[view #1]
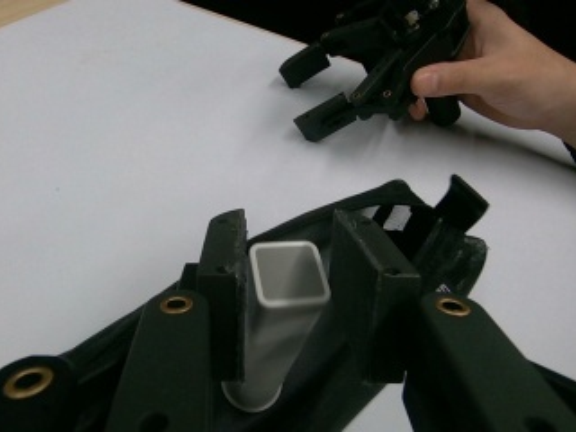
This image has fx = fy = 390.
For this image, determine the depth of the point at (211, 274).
The point at (211, 274) sits about 2.9 in away.

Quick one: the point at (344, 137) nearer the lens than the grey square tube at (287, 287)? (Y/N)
N.

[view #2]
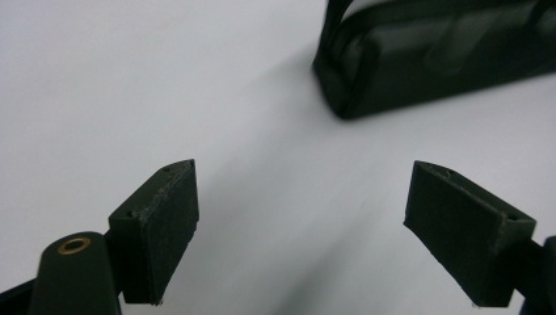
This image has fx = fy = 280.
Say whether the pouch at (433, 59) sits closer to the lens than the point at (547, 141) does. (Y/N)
Y.

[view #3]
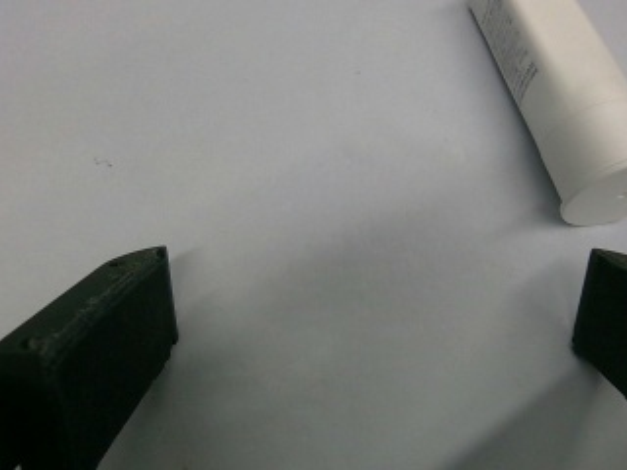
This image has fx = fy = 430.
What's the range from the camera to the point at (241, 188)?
Depth: 4.6 in.

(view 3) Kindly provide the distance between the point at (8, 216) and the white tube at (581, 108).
approx 5.8 in

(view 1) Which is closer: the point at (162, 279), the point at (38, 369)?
the point at (38, 369)

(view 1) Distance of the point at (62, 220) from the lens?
Roughly 8.1 in from the viewpoint.

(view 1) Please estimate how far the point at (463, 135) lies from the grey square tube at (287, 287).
Estimated: 12.3 in.

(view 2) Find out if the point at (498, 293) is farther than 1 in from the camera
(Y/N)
Y.

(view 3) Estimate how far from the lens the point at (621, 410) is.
Roughly 3.4 in.

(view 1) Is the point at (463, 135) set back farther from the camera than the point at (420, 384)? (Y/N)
Y.

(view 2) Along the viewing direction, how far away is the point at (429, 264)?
I'd say 5.4 in.

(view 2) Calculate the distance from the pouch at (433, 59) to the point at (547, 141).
They're about 4.0 in apart.

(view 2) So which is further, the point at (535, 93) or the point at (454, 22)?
the point at (535, 93)

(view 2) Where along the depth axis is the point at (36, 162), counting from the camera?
It's 6.3 in away.

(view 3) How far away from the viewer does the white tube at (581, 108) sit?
I'd say 3.7 in.

